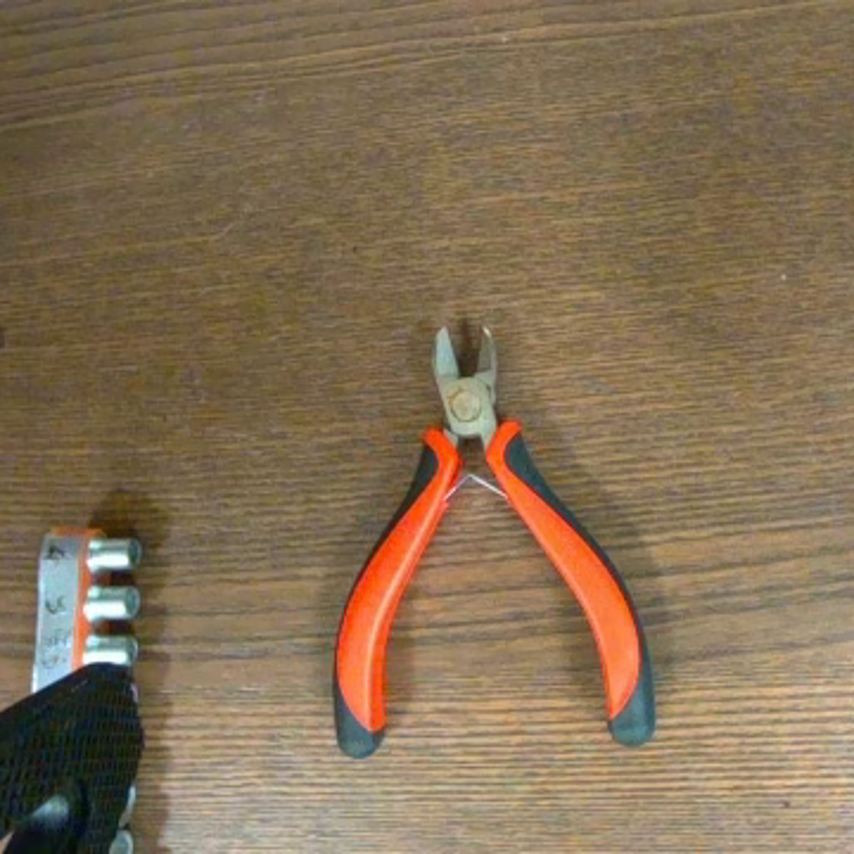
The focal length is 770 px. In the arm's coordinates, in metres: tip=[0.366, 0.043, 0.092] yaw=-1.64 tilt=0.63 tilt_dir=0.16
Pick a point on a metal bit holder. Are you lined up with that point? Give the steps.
Metal bit holder: at (91, 601)
Spot straight below the gripper: (566, 628)
Offset right in the image ≈ -0.121 m
Offset up in the image ≈ 0.004 m
Image right, in the arm's axes = (cos(yaw), sin(yaw)) = (cos(-1.64), sin(-1.64)) = (-0.069, -0.998)
Image up, in the arm's axes = (-sin(yaw), cos(yaw)) = (0.998, -0.069)
Move = offset right * image right + offset up * image up = -0.121 * (-0.069, -0.998) + 0.004 * (0.998, -0.069) = (0.012, 0.120) m
Target = tip + move = (0.366, 0.043) + (0.012, 0.120) = (0.378, 0.163) m
Length of the move = sqrt(0.012^2 + 0.120^2) = 0.121 m
Lined up (within 0.02 m)? 0.121 >= 0.02, so no
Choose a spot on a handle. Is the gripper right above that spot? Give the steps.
Handle: at (587, 570)
Spot straight below the gripper: (566, 628)
Offset right in the image ≈ 0.006 m
Offset up in the image ≈ 0.014 m
Image right, in the arm's axes = (cos(yaw), sin(yaw)) = (cos(-1.64), sin(-1.64)) = (-0.069, -0.998)
Image up, in the arm's axes = (-sin(yaw), cos(yaw)) = (0.998, -0.069)
Move = offset right * image right + offset up * image up = 0.006 * (-0.069, -0.998) + 0.014 * (0.998, -0.069) = (0.014, -0.007) m
Target = tip + move = (0.366, 0.043) + (0.014, -0.007) = (0.380, 0.036) m
Length of the move = sqrt(0.014^2 + (-0.007)^2) = 0.016 m
Lined up (within 0.02 m)? 0.016 < 0.02, so yes
